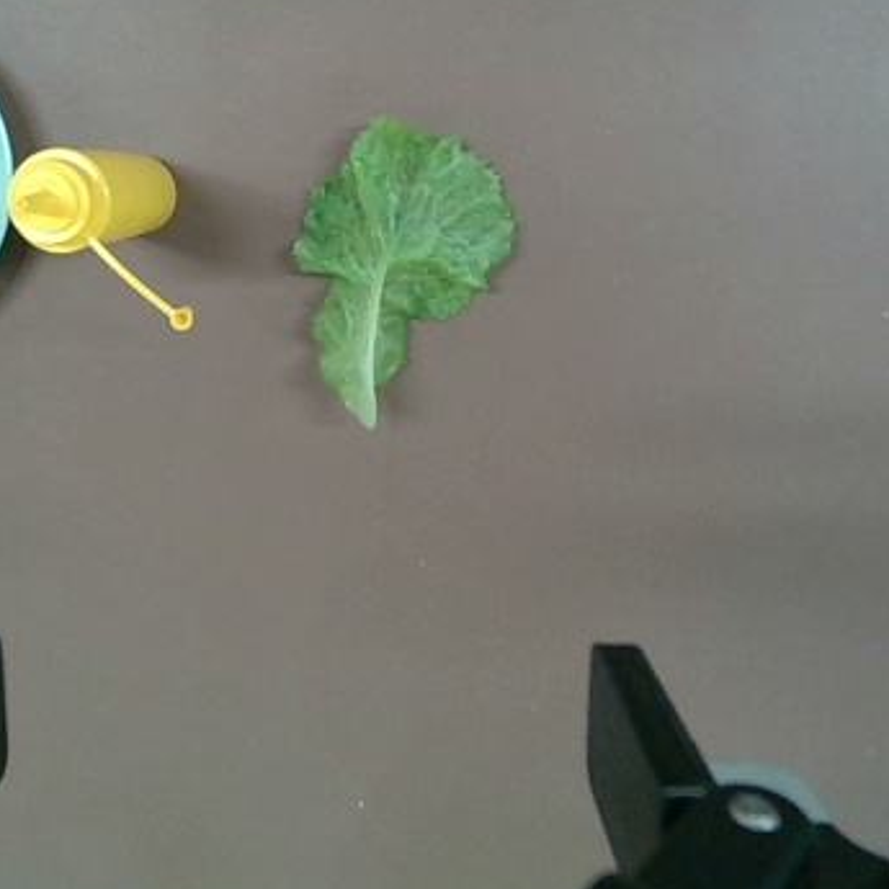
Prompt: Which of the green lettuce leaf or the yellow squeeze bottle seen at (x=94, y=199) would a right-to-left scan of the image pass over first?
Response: the green lettuce leaf

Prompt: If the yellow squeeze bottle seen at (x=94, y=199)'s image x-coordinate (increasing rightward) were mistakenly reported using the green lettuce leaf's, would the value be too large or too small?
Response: too large

